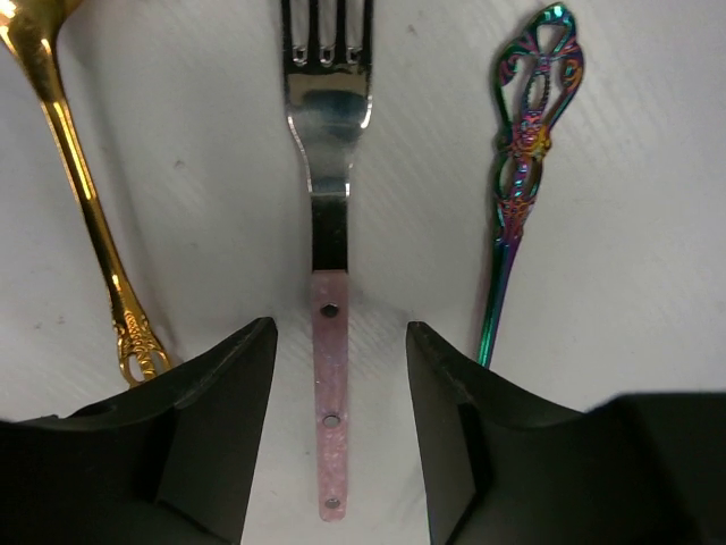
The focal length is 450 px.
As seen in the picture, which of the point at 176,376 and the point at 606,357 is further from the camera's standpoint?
the point at 606,357

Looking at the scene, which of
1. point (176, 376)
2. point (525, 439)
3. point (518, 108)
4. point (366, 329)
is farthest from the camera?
point (366, 329)

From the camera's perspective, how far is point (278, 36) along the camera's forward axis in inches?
4.41

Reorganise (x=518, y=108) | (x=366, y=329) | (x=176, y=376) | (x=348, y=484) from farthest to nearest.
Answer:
(x=348, y=484) → (x=366, y=329) → (x=518, y=108) → (x=176, y=376)

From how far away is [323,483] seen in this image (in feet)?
0.60

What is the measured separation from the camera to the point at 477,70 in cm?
11.9

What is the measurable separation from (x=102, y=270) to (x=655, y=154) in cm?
16.8

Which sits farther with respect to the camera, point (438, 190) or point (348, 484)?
point (348, 484)

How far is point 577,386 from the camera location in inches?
6.74

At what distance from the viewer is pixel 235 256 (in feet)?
0.45

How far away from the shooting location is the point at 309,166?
125mm

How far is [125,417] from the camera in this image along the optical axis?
6.7cm

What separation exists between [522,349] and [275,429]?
9.7 cm

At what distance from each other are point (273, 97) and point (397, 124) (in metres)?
0.03

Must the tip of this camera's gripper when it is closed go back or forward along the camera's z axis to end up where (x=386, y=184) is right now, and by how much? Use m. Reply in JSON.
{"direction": "back", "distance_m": 0.019}

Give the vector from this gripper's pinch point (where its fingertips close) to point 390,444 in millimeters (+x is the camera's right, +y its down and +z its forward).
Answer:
(18, 49, 27)

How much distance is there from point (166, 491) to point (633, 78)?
0.489 ft

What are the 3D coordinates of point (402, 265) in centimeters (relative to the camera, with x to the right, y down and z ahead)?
(1.4, -0.5, 14.3)

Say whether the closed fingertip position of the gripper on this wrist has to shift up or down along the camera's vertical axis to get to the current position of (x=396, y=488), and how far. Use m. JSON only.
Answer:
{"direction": "down", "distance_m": 0.072}

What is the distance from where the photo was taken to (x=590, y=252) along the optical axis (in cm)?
14.6

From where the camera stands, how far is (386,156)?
0.13 meters

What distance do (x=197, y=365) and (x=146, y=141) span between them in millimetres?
64

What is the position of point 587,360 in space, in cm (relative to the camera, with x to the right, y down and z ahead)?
(8.6, 3.0, 16.6)

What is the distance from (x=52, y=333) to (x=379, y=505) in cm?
14.4

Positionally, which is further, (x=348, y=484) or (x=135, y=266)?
(x=348, y=484)

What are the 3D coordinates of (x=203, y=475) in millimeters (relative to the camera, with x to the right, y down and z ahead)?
(-28, 35, 80)

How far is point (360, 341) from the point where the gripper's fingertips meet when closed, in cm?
0.9
